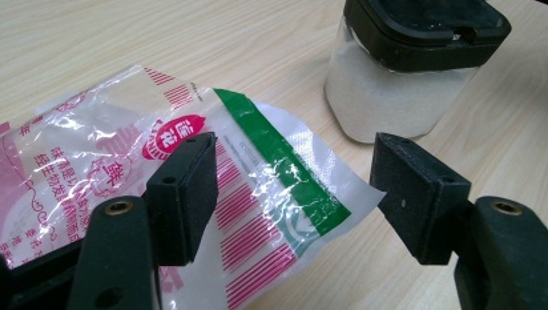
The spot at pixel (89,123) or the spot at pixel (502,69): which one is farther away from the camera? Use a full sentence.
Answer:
Checking the spot at pixel (89,123) against the spot at pixel (502,69), the farther from the camera turns out to be the spot at pixel (502,69).
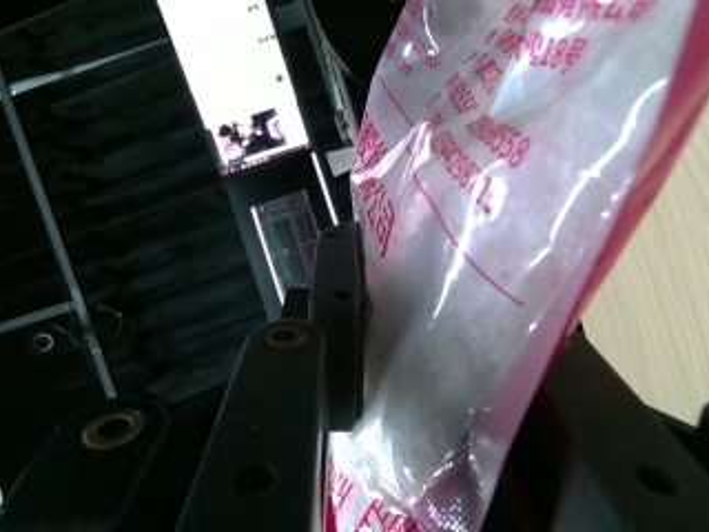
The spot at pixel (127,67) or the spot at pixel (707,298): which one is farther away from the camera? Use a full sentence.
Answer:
Checking the spot at pixel (127,67) against the spot at pixel (707,298), the farther from the camera turns out to be the spot at pixel (127,67).
